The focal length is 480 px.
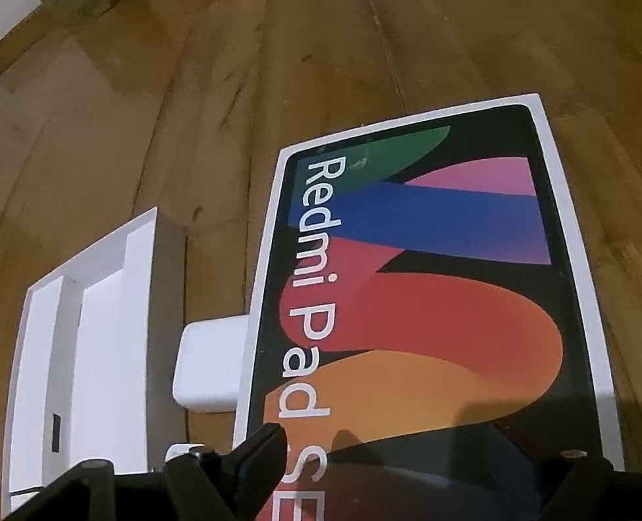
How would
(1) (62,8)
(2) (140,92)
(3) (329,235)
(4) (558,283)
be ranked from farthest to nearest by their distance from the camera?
(1) (62,8)
(2) (140,92)
(3) (329,235)
(4) (558,283)

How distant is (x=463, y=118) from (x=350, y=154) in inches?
2.84

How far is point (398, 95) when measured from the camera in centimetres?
38.3

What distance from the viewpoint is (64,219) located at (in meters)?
0.51

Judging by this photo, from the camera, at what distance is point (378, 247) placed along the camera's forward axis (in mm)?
250

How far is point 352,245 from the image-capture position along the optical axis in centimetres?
25.8

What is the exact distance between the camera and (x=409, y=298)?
0.741 ft

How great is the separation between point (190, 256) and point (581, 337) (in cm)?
28.7

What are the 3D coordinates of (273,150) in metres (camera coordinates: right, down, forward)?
(-0.041, -0.092, 0.405)

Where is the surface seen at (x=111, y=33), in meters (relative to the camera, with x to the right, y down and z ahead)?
(-0.453, -0.491, 0.903)

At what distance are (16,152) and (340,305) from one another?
0.80 metres

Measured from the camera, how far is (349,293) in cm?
24.2

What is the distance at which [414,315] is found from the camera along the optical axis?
0.722ft

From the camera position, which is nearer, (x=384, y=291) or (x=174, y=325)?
(x=384, y=291)

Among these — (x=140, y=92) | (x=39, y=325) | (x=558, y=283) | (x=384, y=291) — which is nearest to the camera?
(x=558, y=283)

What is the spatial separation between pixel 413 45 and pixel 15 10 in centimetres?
165.5

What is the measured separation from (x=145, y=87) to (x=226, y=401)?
1.685 ft

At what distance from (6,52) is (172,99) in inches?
57.37

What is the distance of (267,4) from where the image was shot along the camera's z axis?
0.61m

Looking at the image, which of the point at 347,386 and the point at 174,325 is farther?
the point at 174,325

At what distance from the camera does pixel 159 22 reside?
30.76 inches

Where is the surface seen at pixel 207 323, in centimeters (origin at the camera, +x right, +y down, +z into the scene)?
(-6.8, 3.6, 28.7)

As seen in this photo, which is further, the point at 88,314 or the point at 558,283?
the point at 88,314
